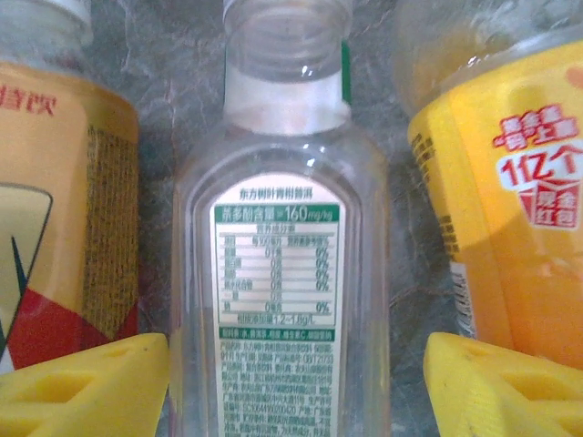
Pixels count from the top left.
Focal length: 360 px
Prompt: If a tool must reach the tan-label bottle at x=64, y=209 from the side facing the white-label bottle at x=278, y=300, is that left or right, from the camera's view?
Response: Right.

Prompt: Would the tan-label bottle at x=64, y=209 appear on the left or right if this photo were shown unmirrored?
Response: Left.

